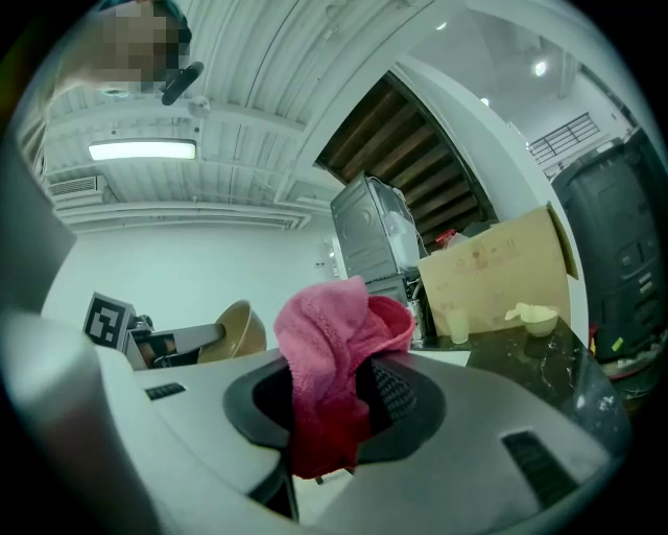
[request] Along the viewing direction, how far away is point 378,245 in cm?
[reply] around 107 centimetres
[request] Along the viewing direction, how far away is point 235,154 in cm?
[reply] around 145 centimetres
[request] Along the viewing direction, how far away is point 329,153 in cm?
[reply] around 172 centimetres
[request] Along the viewing direction, how far away is point 239,147 in cm?
[reply] around 139 centimetres
